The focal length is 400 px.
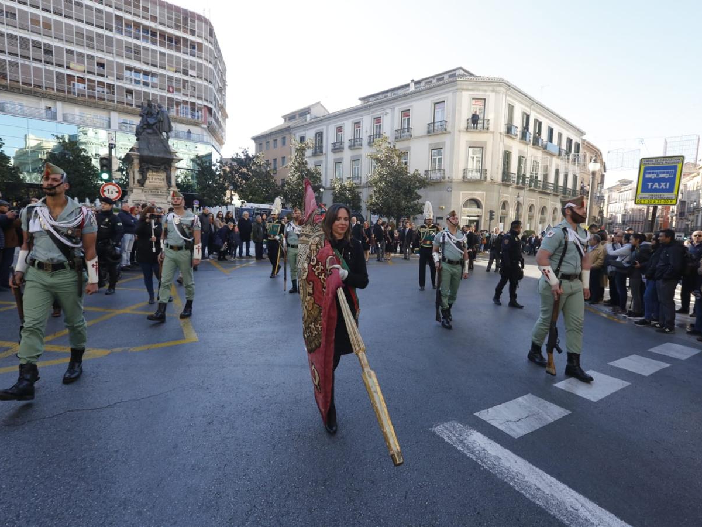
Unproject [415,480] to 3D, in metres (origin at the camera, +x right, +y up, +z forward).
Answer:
(0.42, -1.40, 2.57)

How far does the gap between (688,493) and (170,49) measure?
59191 mm

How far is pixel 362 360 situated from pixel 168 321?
4698 millimetres

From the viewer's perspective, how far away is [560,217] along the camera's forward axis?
4371cm

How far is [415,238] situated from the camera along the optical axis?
20455mm

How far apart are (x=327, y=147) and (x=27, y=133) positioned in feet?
93.1

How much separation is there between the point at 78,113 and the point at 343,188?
1195 inches

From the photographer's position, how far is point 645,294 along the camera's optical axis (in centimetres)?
762

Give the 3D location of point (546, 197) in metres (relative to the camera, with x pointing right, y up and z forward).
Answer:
(19.69, 6.64, 39.79)

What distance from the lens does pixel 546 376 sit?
448 cm

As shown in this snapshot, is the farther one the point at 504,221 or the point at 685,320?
the point at 504,221

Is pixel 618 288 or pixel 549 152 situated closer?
pixel 618 288

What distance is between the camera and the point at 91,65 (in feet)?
143

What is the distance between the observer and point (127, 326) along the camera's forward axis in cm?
585

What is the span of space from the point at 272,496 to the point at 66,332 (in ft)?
15.4

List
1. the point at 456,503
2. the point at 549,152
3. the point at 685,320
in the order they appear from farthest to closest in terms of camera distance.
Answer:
the point at 549,152 > the point at 685,320 > the point at 456,503

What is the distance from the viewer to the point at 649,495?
2538 mm

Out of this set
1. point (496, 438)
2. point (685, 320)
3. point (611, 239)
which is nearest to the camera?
point (496, 438)

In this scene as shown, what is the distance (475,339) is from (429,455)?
3252 mm

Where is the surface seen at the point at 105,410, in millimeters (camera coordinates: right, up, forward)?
(-2063, -1230, 3367)

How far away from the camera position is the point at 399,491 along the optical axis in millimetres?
2461

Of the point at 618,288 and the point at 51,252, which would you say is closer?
the point at 51,252

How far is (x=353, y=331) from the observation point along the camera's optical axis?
2.69m
